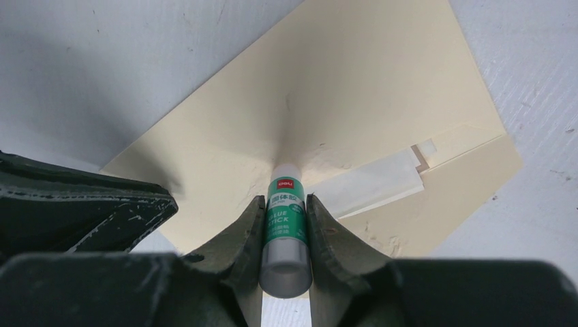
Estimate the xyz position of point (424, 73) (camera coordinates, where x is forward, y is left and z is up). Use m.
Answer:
(0.141, -0.067, 0.045)

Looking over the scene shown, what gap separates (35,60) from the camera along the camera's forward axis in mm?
165

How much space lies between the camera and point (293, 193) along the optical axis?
0.143m

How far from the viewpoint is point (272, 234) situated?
11.6 centimetres

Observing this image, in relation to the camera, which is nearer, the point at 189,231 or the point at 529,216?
the point at 529,216

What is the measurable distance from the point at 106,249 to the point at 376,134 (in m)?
0.157

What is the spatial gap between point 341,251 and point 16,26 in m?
0.205

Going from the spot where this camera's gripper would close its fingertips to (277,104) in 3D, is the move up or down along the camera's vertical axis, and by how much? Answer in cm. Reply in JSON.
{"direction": "up", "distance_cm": 5.0}

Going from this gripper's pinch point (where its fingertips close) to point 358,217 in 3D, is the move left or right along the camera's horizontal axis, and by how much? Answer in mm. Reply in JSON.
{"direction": "right", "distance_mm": 46}

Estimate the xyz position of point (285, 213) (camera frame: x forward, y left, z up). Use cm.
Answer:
(12.7, 0.1, -2.1)

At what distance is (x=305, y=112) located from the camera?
6.19 inches

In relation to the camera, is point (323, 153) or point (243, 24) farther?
point (323, 153)

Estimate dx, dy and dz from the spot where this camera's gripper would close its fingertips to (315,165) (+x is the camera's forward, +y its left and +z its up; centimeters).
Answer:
(2.2, -1.8, 1.7)

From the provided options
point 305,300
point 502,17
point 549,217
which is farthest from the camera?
point 305,300

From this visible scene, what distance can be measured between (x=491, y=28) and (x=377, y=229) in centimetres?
12.2

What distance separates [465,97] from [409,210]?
0.071 metres

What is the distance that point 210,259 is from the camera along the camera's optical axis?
0.070 metres

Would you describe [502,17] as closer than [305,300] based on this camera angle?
Yes

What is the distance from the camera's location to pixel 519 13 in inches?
4.97

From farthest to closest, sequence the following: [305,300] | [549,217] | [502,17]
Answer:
[305,300], [549,217], [502,17]

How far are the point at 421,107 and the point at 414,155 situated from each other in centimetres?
2.7

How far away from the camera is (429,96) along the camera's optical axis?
14.6cm

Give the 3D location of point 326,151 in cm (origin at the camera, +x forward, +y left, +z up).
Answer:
(16.6, -2.2, 0.8)

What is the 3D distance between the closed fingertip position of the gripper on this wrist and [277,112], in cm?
4.8

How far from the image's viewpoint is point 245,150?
0.173 metres

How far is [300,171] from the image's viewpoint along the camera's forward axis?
173 millimetres
